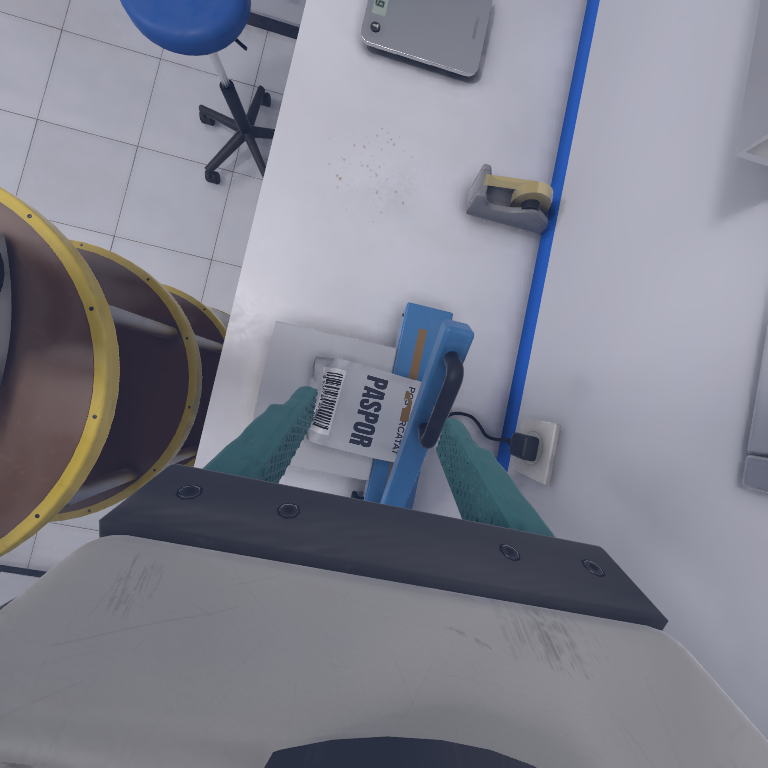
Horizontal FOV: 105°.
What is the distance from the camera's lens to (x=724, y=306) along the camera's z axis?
24.2 cm

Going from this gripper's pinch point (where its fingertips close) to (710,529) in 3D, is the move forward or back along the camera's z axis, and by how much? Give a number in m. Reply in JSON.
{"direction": "forward", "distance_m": 0.036}

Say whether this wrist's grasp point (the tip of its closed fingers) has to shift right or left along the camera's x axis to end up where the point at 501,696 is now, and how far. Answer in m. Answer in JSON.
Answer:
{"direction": "right", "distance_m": 0.019}

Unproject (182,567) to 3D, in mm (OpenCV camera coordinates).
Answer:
(-31, 28, 46)

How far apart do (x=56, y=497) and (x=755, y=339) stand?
751mm

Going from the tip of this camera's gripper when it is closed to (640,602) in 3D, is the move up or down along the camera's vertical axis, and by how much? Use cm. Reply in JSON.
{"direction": "down", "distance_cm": 2.3}

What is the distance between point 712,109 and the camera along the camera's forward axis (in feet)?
0.945

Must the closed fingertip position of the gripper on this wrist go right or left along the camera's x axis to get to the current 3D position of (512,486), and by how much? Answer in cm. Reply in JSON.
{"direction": "right", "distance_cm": 5.5}

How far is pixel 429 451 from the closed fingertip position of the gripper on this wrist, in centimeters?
37.2

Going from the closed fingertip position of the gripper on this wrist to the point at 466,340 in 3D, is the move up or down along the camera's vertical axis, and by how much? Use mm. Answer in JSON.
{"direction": "up", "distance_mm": 64}

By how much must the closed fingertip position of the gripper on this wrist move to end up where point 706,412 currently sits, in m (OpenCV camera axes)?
(0.264, 0.000, 0.054)

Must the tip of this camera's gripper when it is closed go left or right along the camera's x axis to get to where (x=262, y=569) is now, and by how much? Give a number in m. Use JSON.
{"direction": "left", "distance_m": 0.017}

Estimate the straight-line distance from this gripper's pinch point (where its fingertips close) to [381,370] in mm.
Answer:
294

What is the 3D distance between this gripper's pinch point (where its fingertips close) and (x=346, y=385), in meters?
0.294

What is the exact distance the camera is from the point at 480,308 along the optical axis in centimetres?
54.8

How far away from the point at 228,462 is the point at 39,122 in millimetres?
2117

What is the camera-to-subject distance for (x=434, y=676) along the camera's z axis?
0.040 metres

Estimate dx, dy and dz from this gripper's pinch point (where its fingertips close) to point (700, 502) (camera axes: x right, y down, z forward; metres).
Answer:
(0.250, 0.069, 0.045)

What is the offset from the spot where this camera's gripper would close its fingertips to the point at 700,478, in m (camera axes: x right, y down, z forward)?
(0.253, 0.052, 0.049)

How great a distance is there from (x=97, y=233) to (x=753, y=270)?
1.882m
